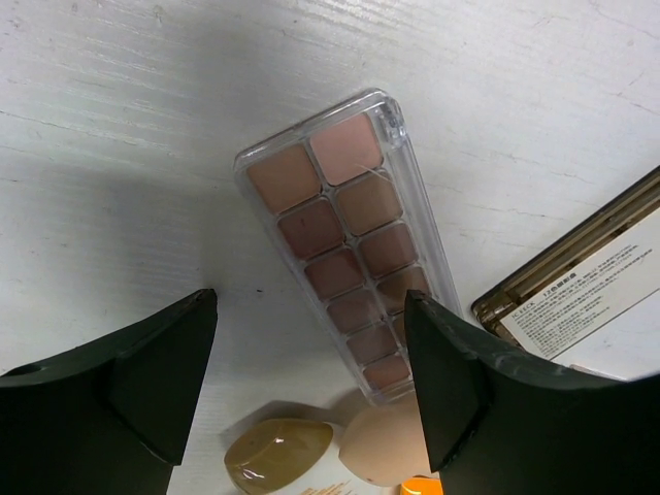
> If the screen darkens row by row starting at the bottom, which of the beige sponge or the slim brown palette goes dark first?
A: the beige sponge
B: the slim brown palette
A
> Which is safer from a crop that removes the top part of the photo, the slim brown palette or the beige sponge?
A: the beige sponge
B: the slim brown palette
A
